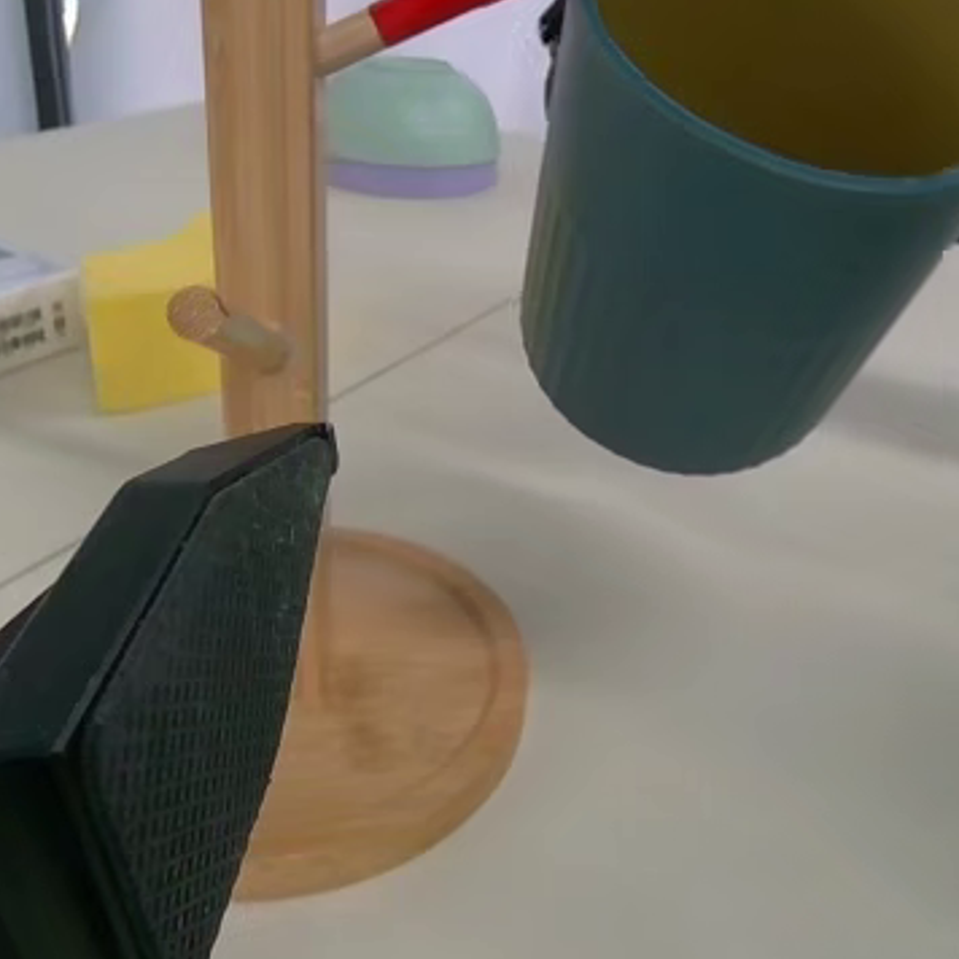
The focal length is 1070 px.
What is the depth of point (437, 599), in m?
0.311
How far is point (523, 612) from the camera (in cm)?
32.3
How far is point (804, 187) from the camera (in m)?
0.159
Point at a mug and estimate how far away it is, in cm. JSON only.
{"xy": [771, 179], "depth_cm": 15.9}
